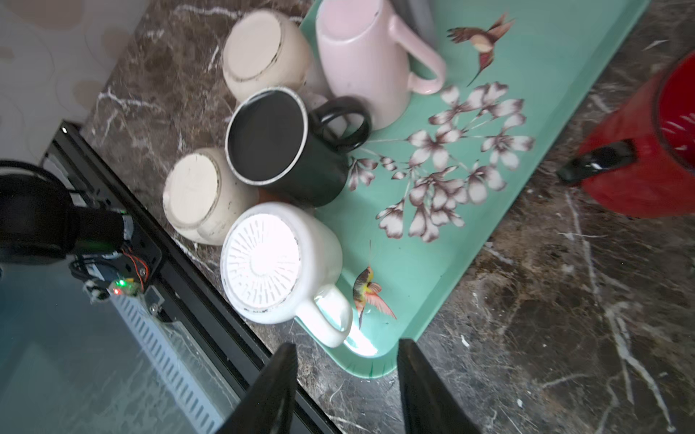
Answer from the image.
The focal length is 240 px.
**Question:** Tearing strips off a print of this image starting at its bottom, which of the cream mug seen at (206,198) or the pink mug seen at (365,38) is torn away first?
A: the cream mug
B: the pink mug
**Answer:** A

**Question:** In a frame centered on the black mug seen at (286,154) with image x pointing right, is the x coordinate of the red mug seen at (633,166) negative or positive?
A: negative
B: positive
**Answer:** B

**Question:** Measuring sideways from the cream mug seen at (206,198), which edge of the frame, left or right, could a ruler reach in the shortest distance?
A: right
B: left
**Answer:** B

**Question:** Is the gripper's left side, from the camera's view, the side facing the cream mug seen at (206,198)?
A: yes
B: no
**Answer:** A

